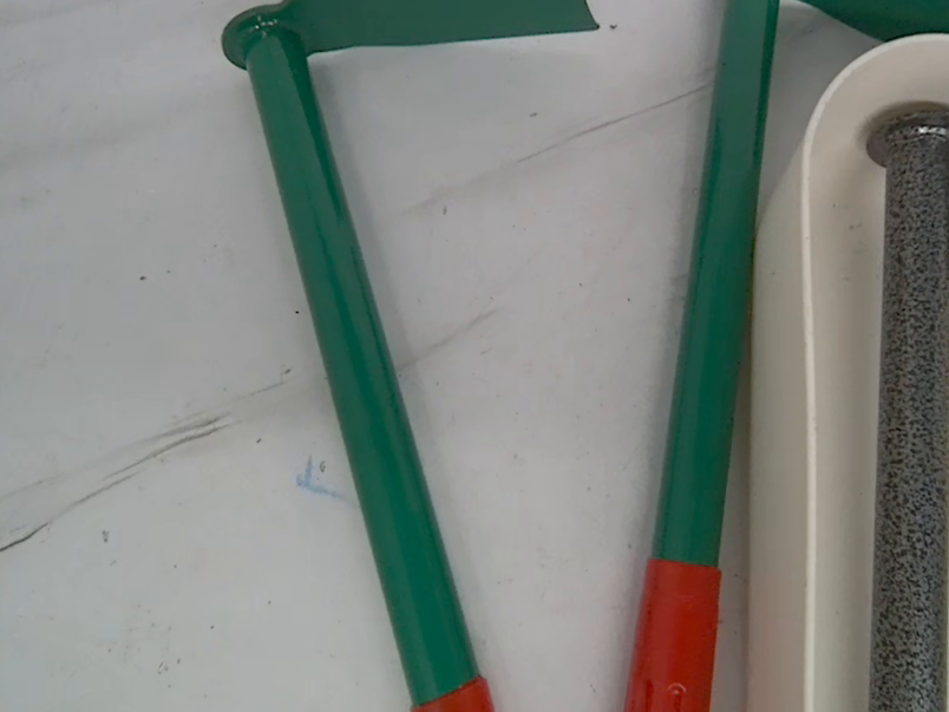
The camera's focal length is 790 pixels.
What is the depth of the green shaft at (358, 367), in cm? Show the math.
Real size ≈ 22.1 cm
Edge pixels: (266, 28), (447, 693)
Size in the image = √((447 − 266)² + (693 − 28)²) = 689 px
Distance = focal length × real size ÷ size in the image = 790 × 22.1 ÷ 689 = 25.3 cm
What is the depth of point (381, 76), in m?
0.311
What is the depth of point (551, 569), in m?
0.266
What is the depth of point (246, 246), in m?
0.287
